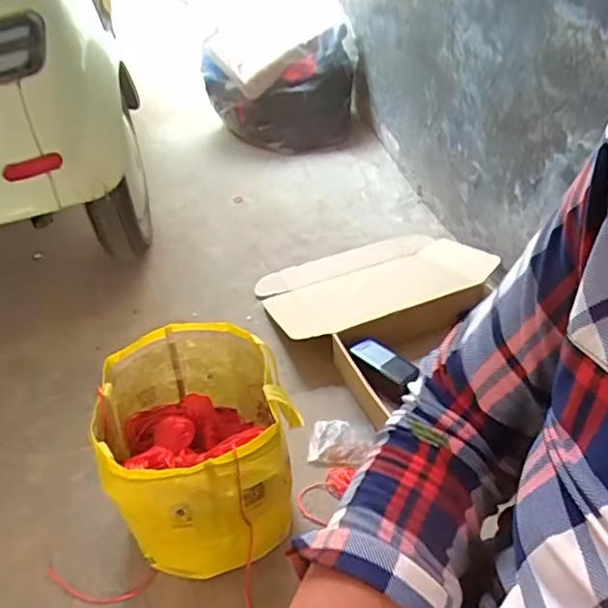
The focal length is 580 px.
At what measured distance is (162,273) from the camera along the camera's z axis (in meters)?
1.226

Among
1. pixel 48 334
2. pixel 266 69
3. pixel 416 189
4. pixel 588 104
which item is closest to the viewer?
pixel 588 104

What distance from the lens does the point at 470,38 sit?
3.624 ft

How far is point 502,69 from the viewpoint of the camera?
1.029 m

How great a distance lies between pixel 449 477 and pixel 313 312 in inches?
35.38

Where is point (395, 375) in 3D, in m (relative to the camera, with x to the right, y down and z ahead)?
(0.158, 0.125, 1.012)

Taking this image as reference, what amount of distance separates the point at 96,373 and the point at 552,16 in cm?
98.7

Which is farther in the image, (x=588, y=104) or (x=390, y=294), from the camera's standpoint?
(x=390, y=294)

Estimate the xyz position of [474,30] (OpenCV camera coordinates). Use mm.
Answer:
(316, -507, 1081)

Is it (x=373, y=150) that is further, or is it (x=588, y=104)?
(x=373, y=150)

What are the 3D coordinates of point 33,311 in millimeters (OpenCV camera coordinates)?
(-530, 14, 1141)

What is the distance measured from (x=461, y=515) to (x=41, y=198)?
946 mm

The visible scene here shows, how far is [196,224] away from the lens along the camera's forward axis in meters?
1.452

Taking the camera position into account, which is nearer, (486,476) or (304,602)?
(304,602)

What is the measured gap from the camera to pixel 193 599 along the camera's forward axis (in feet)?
2.500

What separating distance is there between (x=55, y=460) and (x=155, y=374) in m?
0.274

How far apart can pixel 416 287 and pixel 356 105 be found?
0.718 meters

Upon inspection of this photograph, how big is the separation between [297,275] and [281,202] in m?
0.299

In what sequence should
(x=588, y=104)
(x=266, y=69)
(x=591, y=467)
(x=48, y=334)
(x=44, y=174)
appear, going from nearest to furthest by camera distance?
(x=591, y=467) → (x=588, y=104) → (x=44, y=174) → (x=48, y=334) → (x=266, y=69)

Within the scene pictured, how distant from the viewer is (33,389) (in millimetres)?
1068

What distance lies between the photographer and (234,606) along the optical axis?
2.476 ft

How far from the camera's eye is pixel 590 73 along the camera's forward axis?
32.14 inches

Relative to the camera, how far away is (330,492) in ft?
2.839
